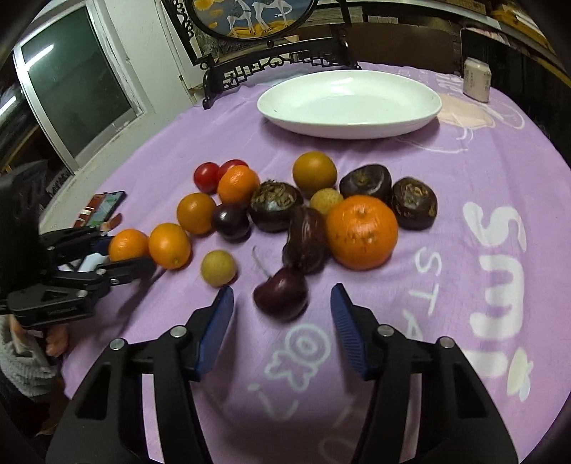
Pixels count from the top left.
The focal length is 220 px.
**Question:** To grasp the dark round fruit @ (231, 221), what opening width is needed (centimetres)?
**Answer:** 2.9cm

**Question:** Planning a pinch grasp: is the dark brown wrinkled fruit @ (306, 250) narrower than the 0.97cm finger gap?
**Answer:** No

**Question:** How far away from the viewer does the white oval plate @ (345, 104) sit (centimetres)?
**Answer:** 27.5cm

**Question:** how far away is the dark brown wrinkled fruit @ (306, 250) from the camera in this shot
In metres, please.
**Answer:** 0.117m

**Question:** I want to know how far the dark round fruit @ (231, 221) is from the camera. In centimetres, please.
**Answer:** 15.4cm

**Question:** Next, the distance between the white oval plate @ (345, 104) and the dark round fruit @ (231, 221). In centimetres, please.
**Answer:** 25.5cm

